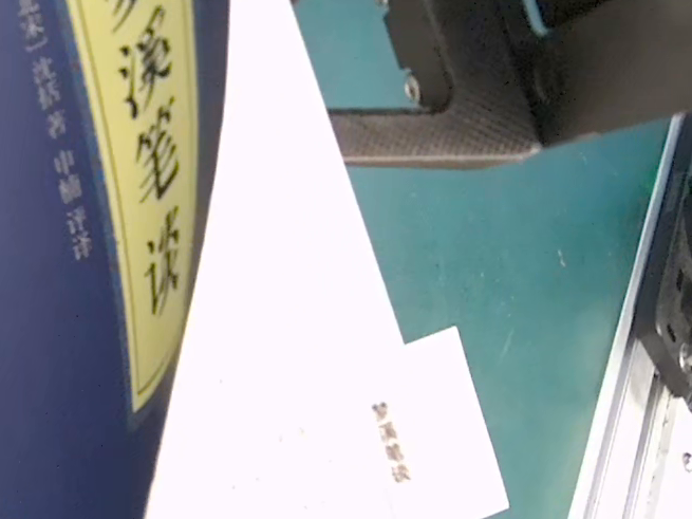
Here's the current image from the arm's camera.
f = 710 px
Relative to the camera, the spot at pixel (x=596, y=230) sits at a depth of 37.9 centimetres.
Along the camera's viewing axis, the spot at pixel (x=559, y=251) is 34.9 centimetres out.
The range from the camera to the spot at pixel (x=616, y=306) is 38.5 centimetres.
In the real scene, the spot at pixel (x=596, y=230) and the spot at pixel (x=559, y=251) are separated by 3.8 centimetres, point to point.
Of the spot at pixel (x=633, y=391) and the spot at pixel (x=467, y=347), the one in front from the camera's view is the spot at pixel (x=467, y=347).
